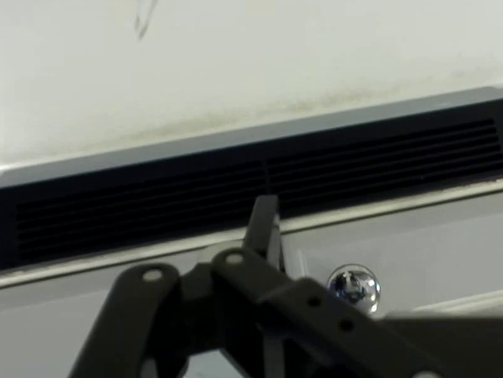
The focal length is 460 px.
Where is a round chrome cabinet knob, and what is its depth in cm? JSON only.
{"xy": [354, 287], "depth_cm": 26.9}
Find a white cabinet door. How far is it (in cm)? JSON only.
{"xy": [434, 252], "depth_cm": 27.6}
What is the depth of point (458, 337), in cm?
9.0
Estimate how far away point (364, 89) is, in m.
0.28
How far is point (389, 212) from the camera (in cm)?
28.1
